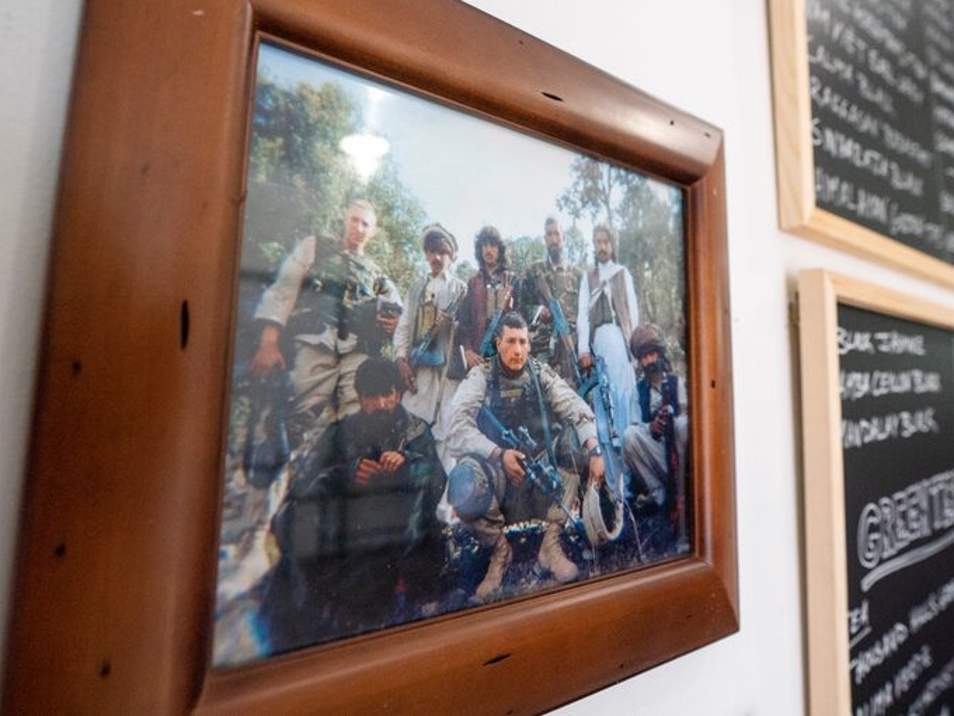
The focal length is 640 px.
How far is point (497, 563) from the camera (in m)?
0.255
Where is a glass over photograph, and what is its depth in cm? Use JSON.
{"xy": [441, 367], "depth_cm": 24.7}
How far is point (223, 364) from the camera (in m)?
0.200
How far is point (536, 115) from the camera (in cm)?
27.9
